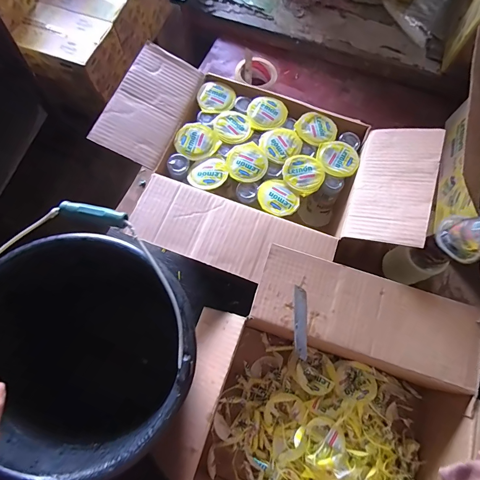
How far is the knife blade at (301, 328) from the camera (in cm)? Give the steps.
Edge pixels: (300, 286), (300, 359)
True size ≈ 10.6 cm
Size in the image = 359 − 286 = 73 px
Focal length ≈ 310 px
Distance from the camera = focal length × true size ÷ size in the image = 310 × 10.6 ÷ 73 = 45.0 cm
